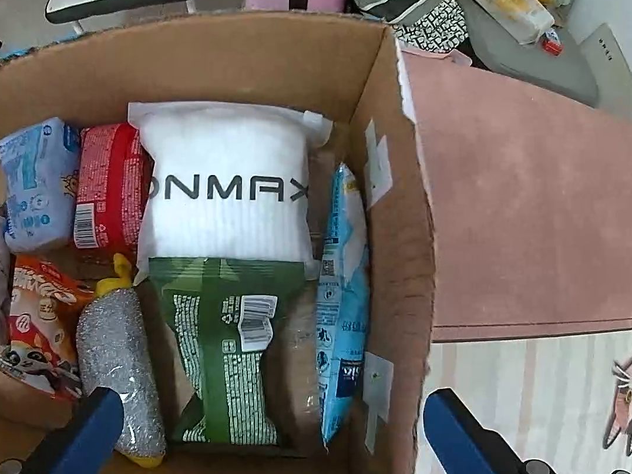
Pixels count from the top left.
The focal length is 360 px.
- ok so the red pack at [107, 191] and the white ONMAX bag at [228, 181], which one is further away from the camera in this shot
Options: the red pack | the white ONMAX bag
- the red pack
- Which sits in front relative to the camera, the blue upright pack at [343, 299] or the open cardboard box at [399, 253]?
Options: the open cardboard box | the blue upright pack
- the open cardboard box
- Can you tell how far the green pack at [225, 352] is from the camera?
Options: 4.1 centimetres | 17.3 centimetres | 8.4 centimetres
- 17.3 centimetres
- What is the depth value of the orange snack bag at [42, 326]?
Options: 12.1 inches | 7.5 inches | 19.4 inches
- 7.5 inches
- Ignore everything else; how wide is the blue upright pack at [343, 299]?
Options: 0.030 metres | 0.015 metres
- 0.030 metres
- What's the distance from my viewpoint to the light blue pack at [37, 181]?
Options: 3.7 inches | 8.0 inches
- 8.0 inches
